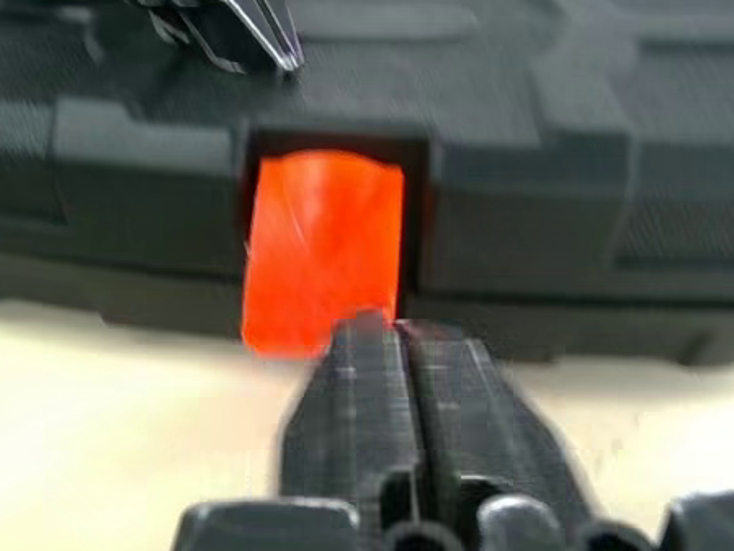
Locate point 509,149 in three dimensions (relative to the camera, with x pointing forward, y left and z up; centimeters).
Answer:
(12.6, -2.7, 2.4)

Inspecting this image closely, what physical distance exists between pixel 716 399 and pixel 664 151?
7.2cm

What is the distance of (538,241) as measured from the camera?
0.132 meters

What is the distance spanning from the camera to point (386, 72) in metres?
0.148

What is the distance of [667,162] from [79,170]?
0.380 ft

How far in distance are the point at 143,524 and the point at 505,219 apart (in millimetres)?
99

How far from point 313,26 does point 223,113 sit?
47 mm

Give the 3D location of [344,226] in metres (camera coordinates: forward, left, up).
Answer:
(0.124, 0.004, 0.009)

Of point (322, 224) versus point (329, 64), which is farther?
point (329, 64)

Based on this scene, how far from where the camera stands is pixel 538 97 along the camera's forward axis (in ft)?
0.452

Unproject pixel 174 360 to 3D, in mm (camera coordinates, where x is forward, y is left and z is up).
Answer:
(165, 50, -22)

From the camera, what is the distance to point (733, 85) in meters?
0.149

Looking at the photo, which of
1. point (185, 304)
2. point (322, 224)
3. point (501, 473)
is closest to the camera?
point (501, 473)

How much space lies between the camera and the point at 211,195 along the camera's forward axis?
0.127m

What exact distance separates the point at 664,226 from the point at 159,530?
12.2 cm

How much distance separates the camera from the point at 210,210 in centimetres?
12.9

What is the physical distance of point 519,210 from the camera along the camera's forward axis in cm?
12.7

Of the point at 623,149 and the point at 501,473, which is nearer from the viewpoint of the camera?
the point at 501,473

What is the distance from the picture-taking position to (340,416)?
0.218 feet

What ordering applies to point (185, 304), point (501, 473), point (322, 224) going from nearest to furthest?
point (501, 473), point (322, 224), point (185, 304)

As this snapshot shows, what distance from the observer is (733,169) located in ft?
0.427

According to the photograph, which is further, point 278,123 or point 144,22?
point 144,22

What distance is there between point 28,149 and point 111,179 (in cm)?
1.8
